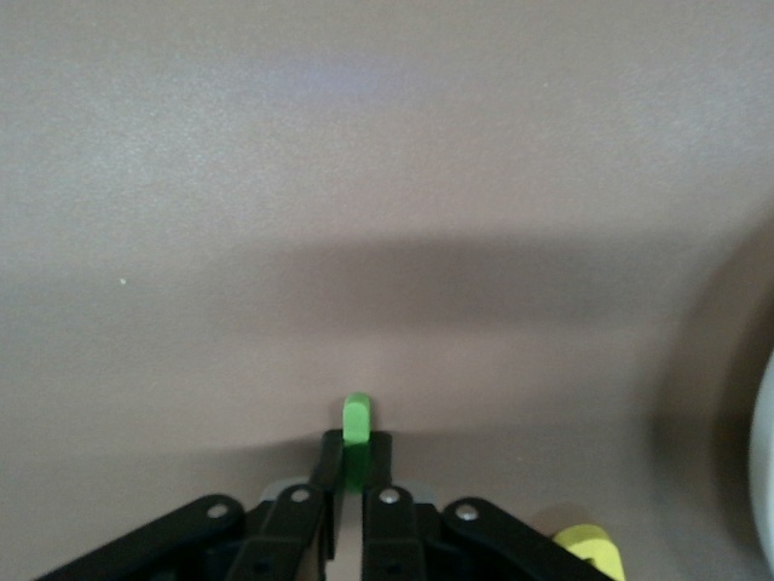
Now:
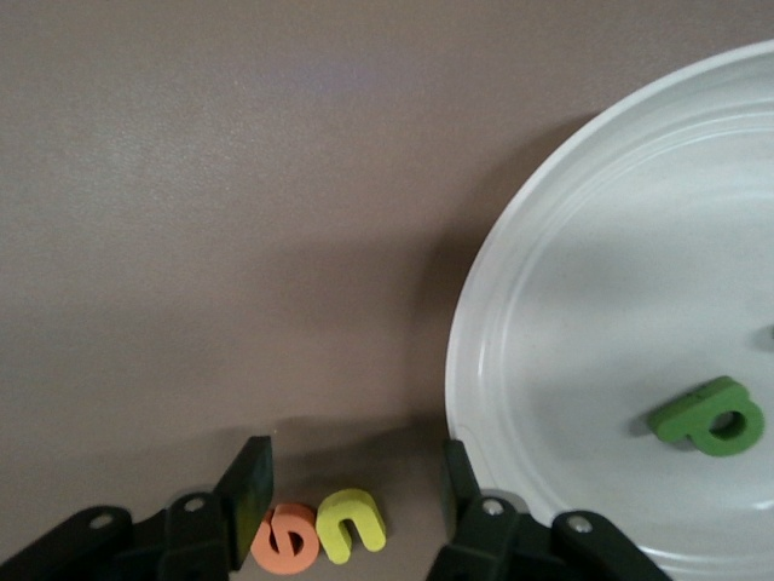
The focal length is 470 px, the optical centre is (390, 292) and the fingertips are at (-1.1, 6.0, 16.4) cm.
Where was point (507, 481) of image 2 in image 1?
out of view
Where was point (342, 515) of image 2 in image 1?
[586, 554]
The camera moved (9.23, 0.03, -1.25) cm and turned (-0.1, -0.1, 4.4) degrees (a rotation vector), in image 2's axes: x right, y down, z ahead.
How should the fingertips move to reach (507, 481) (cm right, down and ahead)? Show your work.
Match in image 1: out of view, so can't triangulate
Estimated depth ≈ 15.7 cm
Right of the camera = (x - centre x) * depth / focal length = (507 - 390) * 15.7 / 470 = 3.9 cm
Down from the camera = (y - centre y) * depth / focal length = (481 - 292) * 15.7 / 470 = 6.3 cm
Offset = (right, down, depth) - fingertips = (3.9, 6.3, 15.7) - (-1.1, 6.0, 16.4) = (5.0, 0.3, -0.7) cm
Between the fingers? no
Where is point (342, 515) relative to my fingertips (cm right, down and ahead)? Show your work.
Match in image 1: (586, 554)
Lens distortion: small
Corrected for the turn = (586, 554) rotated by (0.1, 0.1, -4.4) degrees = (606, 537)
Parallax in x = 606 - 342 = 264 px
Pixels from centre = 606 - 390 = 216 px
Depth = (focal length * move right - pixels from centre * move ahead) / parallax = (470 * 9.23 - 216 * (-1.25)) / 264 = (4338.1 - (-270)) / 264 = 4608.1 / 264 = 17.5 cm
Right of the camera = (x - centre x) * depth / focal length = (342 - 390) * 17.5 / 470 = -1.8 cm
Down from the camera = (y - centre y) * depth / focal length = (515 - 292) * 17.5 / 470 = 8.3 cm
Offset = (right, down, depth) - fingertips = (-1.8, 8.3, 17.5) - (-1.1, 6.0, 16.4) = (-0.7, 2.3, 1.1) cm
Between the fingers? no
